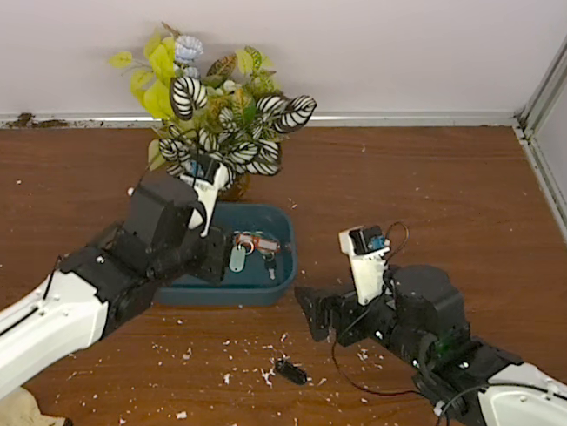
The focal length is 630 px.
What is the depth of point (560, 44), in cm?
112.8
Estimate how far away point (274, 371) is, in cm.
91.5
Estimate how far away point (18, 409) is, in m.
0.879
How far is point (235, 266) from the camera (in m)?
1.027
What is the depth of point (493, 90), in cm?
122.1
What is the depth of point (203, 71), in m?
1.016
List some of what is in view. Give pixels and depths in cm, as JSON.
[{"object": "black head key", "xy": [287, 369], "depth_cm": 90.9}]
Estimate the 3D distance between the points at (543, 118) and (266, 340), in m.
0.734
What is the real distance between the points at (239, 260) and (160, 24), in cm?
40.2
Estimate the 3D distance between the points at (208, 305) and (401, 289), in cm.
38.4
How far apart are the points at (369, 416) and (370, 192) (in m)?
0.412
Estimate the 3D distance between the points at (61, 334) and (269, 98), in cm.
51.3
